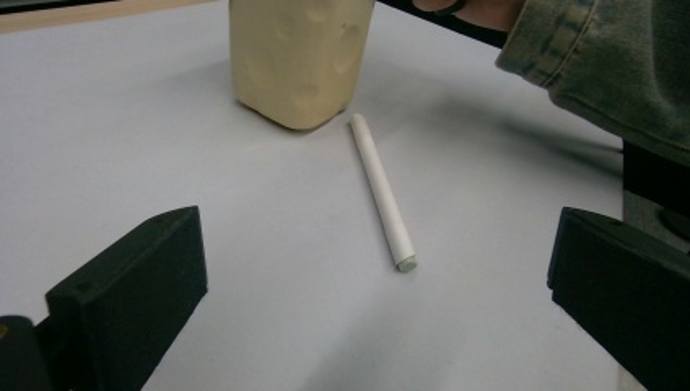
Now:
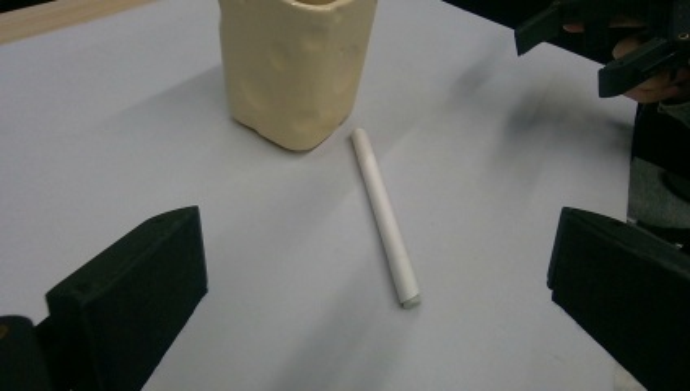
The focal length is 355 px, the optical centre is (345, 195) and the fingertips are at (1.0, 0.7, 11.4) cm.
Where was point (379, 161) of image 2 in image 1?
[377, 143]
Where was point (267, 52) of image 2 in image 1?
[273, 23]
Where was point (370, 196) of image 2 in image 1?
[367, 173]
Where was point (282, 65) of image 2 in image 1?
[287, 36]
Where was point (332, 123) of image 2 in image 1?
[333, 106]
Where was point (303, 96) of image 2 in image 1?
[305, 69]
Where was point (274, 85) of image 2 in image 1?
[278, 58]
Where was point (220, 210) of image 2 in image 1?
[220, 190]
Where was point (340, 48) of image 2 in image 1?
[342, 24]
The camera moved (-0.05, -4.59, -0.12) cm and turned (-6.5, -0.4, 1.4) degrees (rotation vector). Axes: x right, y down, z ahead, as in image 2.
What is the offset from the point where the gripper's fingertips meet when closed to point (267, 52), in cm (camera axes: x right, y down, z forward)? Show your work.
Match in image 1: (273, 23)
Lens distortion: small
With the camera's turn undone = (273, 23) rotated by (6.5, 0.4, -1.4) degrees = (266, -28)
Parallax in y = -28 - 52 = -80 px
Pixels from centre = -28 - 195 = -223 px
Depth = (focal length · move down - pixels from centre · move ahead) / parallax = (355 · (-4.59) - (-223) · (-0.12)) / (-80) = (-1629.45 - 26.76) / (-80) = -1656.21 / (-80) = 20.7 cm
Right of the camera = (x - centre x) · depth / focal length = (267 - 345) · 20.7 / 355 = -4.5 cm
Down from the camera = (y - centre y) · depth / focal length = (52 - 195) · 20.7 / 355 = -8.3 cm
Offset = (right, down, depth) - fingertips = (-4.5, -8.3, 20.7) - (1.0, 0.7, 11.4) = (-5.5, -9.0, 9.3) cm
Is that point where the fingertips would close? no
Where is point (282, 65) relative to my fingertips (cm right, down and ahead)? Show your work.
Match in image 1: (287, 36)
Lens distortion: small
With the camera's turn undone = (287, 36) rotated by (6.5, 0.4, -1.4) degrees = (282, -13)
Parallax in y = -13 - 65 = -78 px
Pixels from centre = -13 - 195 = -208 px
Depth = (focal length · move down - pixels from centre · move ahead) / parallax = (355 · (-4.59) - (-208) · (-0.12)) / (-78) = (-1629.45 - 24.96) / (-78) = -1654.41 / (-78) = 21.2 cm
Right of the camera = (x - centre x) · depth / focal length = (282 - 345) · 21.2 / 355 = -3.8 cm
Down from the camera = (y - centre y) · depth / focal length = (65 - 195) · 21.2 / 355 = -7.8 cm
Offset = (right, down, depth) - fingertips = (-3.8, -7.8, 21.2) - (1.0, 0.7, 11.4) = (-4.8, -8.5, 9.8) cm
Is that point where the fingertips would close? no
